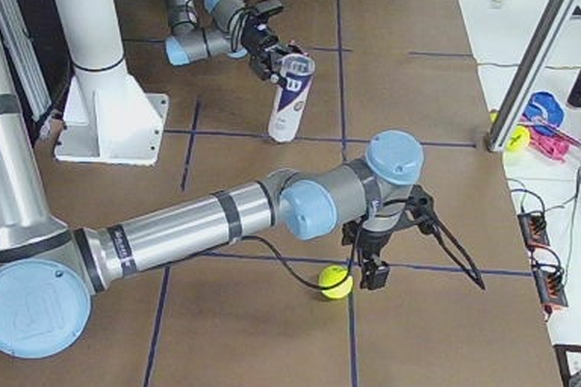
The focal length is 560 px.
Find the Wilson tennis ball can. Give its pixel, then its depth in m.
(297, 68), 1.291 m
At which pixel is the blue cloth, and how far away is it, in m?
(543, 111), 1.670 m
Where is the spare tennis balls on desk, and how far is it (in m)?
(518, 141), 1.552 m
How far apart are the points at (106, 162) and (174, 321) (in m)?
0.50
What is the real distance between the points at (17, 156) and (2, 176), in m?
0.03
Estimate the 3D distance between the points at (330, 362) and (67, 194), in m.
0.74
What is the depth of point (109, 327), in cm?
114.2
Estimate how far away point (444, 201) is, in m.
1.34
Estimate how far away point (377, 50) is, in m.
1.70
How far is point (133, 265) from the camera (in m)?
0.79
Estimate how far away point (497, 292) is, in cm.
119.3
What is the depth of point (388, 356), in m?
1.11
